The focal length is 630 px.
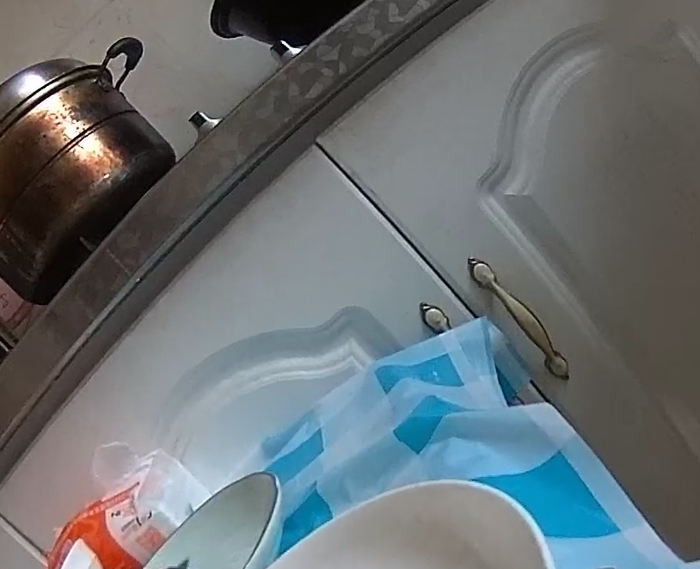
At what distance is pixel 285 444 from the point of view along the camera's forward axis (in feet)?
1.559

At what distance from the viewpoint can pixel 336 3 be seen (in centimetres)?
71.4

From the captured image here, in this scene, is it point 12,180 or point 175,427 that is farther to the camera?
point 12,180

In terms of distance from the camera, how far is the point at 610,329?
1.741ft

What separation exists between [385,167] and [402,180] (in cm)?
1.6

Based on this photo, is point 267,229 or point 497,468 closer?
point 497,468

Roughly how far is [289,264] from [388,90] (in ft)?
0.521

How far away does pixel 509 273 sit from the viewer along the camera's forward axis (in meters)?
0.515

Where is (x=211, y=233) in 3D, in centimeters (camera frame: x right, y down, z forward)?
(-10.6, -4.2, 48.8)

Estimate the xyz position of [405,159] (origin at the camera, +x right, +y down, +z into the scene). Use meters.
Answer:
(0.042, -0.100, 0.500)

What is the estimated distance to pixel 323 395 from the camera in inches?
19.77

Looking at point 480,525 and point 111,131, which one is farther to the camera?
point 111,131

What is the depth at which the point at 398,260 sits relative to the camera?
506 millimetres

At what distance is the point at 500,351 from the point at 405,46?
0.835 ft

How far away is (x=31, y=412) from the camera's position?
46.6cm

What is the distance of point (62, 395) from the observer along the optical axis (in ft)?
1.568

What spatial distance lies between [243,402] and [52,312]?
6.67 inches

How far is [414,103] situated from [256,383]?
0.255 m

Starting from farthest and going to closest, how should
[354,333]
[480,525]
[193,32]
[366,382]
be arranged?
1. [193,32]
2. [354,333]
3. [366,382]
4. [480,525]

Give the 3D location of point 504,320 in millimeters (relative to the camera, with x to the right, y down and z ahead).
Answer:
(125, 27, 513)

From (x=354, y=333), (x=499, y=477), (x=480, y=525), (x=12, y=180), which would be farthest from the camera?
(x=12, y=180)

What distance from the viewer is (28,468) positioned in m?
0.482

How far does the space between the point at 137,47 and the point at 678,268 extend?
2.197 ft
